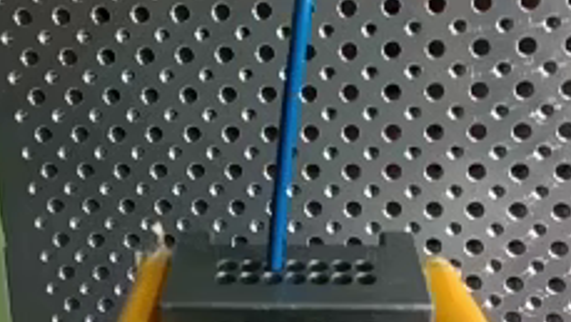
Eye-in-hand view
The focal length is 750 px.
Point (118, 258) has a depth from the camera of 41.3 cm.
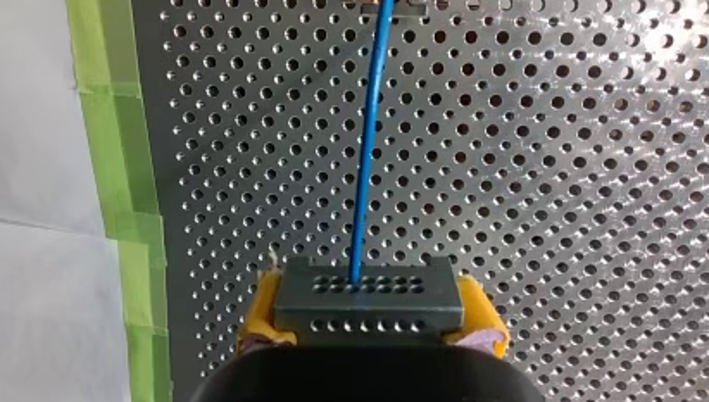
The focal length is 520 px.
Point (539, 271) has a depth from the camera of 38.8 cm.
